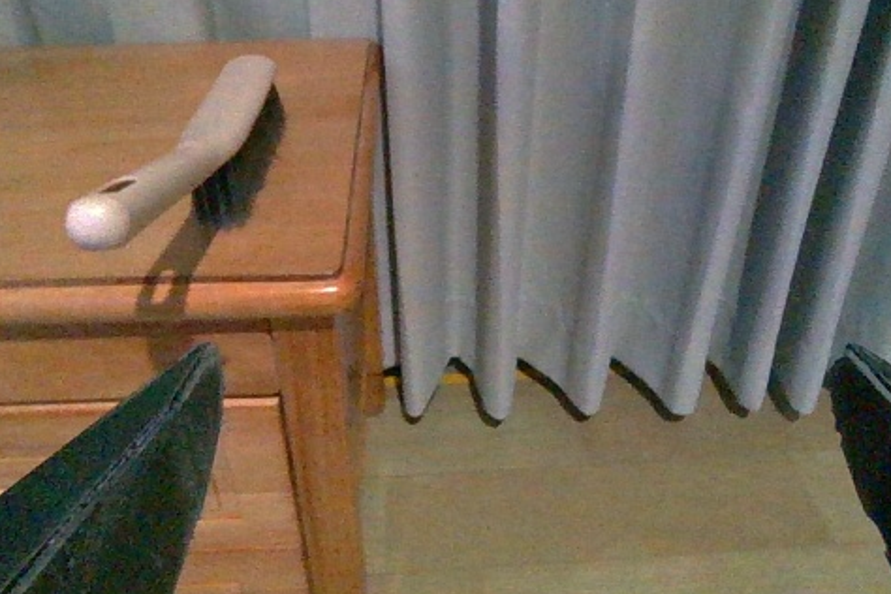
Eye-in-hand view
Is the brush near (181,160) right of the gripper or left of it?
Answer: Left.
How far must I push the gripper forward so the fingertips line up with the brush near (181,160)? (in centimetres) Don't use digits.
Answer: Twenty-five centimetres.
